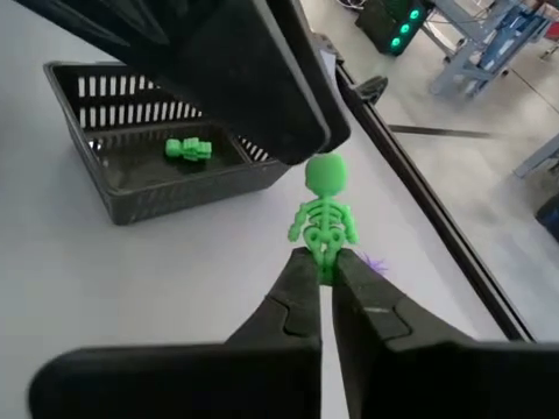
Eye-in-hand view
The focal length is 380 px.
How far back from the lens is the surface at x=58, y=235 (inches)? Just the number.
9
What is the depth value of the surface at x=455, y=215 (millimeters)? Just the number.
2015
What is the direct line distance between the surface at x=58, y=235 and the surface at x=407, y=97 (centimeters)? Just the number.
285
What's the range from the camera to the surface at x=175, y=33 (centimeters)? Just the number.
8
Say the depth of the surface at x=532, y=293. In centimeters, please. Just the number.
186
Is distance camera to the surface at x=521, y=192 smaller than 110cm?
No
